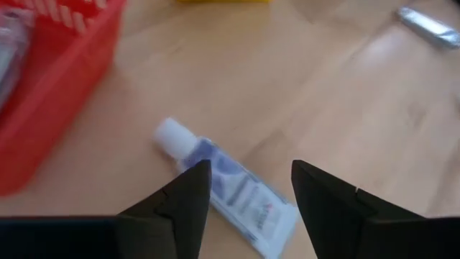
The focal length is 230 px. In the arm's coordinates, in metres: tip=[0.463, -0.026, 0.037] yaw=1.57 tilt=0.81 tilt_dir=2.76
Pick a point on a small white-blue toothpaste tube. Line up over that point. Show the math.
Small white-blue toothpaste tube: pixel (237, 198)
Spot straight below the gripper: (238, 179)
Error right in the picture ~ 0.000 m
Error up in the picture ~ -0.009 m
Picture right, in the arm's axes = (cos(yaw), sin(yaw)) = (cos(1.57), sin(1.57)) = (0.001, 1.000)
Picture up, in the arm's axes = (-sin(yaw), cos(yaw)) = (-1.000, 0.001)
Move = error right * picture right + error up * picture up = 0.000 * (0.001, 1.000) + (-0.009) * (-1.000, 0.001) = (0.009, 0.000) m
Goal = tip + move = (0.463, -0.026) + (0.009, 0.000) = (0.472, -0.026) m
Distance to move = sqrt(0.009**2 + 0.000**2) = 0.009 m
Lined up to begin with (within 0.02 m)? 0.009 < 0.02, so yes
